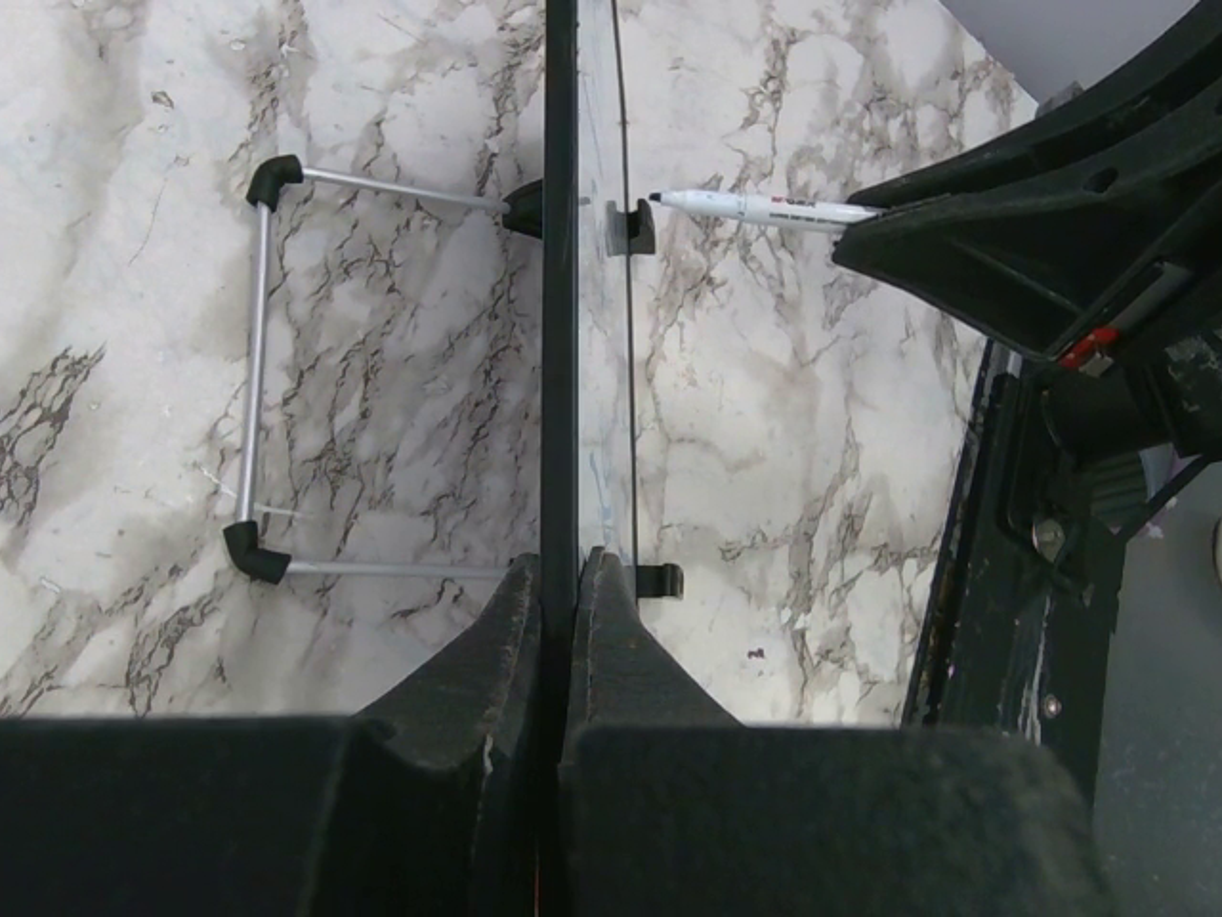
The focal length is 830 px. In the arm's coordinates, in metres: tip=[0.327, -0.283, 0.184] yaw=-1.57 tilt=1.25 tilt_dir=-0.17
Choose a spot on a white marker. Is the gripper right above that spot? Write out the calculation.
White marker: pixel (753, 209)
Going straight down, the gripper lands at: (369, 663)
Error right in the image ≈ 0.093 m
Error up in the image ≈ 0.145 m
Image right, in the arm's axes = (cos(yaw), sin(yaw)) = (cos(-1.57), sin(-1.57)) = (0.001, -1.000)
Image up, in the arm's axes = (-sin(yaw), cos(yaw)) = (1.000, 0.001)
Move = error right · image right + error up · image up = 0.093 · (0.001, -1.000) + 0.145 · (1.000, 0.001) = (0.145, -0.093) m
Goal = tip + move = (0.327, -0.283) + (0.145, -0.093) = (0.472, -0.376) m
Length of the move = √(0.145² + (-0.093)²) = 0.172 m
Lined up (within 0.02 m)? 0.172 ≥ 0.02, so no
